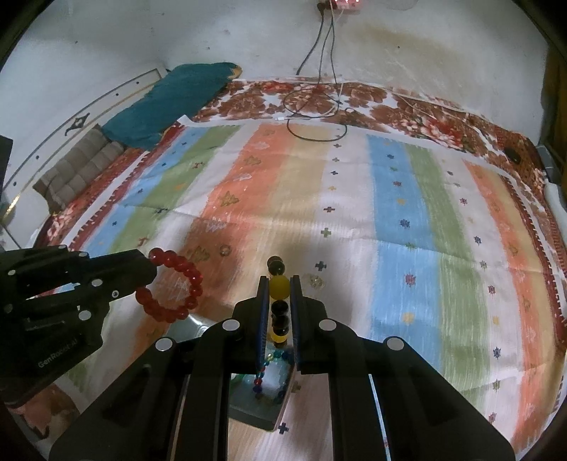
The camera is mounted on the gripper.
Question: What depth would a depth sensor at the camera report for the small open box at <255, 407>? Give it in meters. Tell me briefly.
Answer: Roughly 0.192 metres from the viewpoint.

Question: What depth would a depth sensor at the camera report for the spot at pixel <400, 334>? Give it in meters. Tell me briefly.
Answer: Roughly 0.233 metres from the viewpoint.

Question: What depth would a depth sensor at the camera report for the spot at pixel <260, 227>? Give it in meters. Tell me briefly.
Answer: Roughly 0.361 metres from the viewpoint.

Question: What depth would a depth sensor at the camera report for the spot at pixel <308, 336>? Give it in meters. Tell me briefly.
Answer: Roughly 0.075 metres from the viewpoint.

